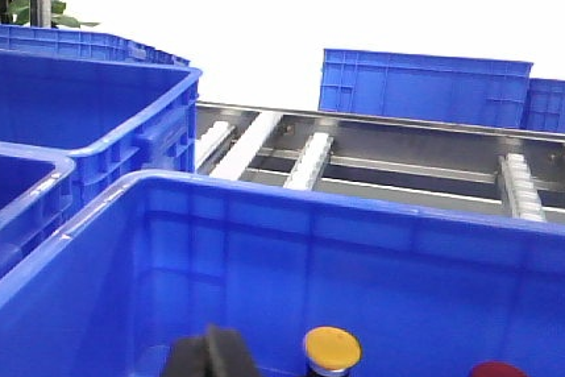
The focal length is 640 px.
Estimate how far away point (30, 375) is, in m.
0.35
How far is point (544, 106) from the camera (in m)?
1.18
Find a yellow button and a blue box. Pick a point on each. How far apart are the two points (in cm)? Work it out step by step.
Yellow button: at (332, 348), depth ≈ 41.0 cm
Blue box: at (364, 82), depth ≈ 112.1 cm
Offset in the image plane ≈ 36.3 cm
Depth offset = 112.1 - 41.0 = 71.1 cm
Straight-line distance = √(offset in the image plane² + depth offset²) = √(36.3² + 71.1²) = 79.8 cm
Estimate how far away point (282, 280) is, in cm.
46.1
